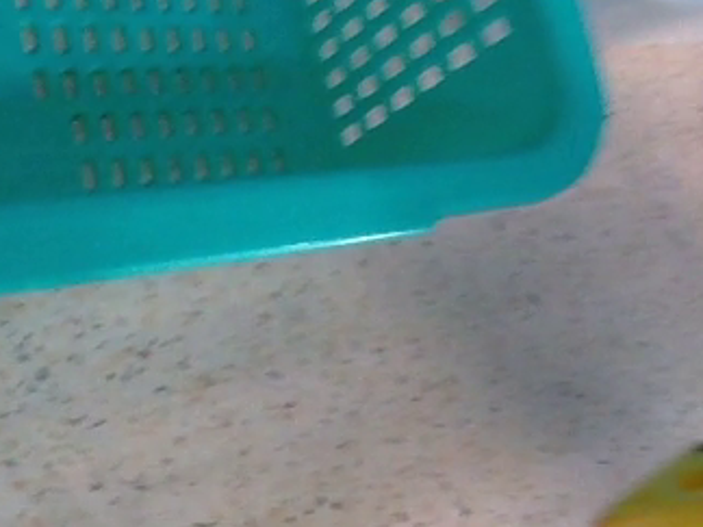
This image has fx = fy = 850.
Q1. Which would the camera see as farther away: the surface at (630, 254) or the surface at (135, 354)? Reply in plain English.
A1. It would be the surface at (630, 254).

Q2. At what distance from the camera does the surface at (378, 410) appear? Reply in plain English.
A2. Somewhere near 28.4 centimeters.

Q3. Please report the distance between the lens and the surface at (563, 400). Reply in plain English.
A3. It's roughly 31.7 centimeters from the lens.

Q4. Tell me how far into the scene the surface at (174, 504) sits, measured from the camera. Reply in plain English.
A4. Approximately 24.9 centimeters.

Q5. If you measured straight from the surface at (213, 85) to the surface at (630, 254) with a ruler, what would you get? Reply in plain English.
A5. Best guess: 18.5 centimeters.

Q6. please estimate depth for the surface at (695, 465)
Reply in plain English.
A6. It's roughly 20.3 centimeters from the lens.

